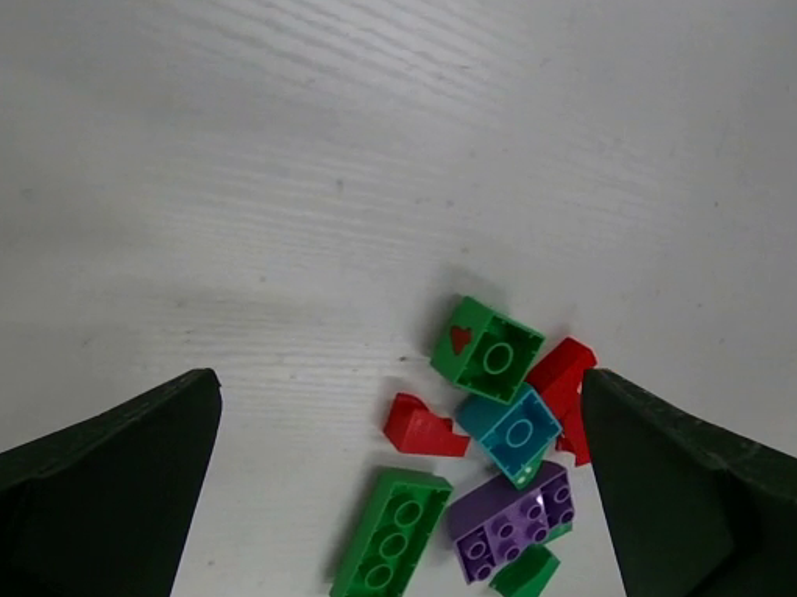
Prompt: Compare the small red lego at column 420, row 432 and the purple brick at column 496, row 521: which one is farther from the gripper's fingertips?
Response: purple brick

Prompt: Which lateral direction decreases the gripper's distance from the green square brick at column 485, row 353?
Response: right

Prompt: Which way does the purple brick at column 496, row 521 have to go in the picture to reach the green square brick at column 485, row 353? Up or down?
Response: up

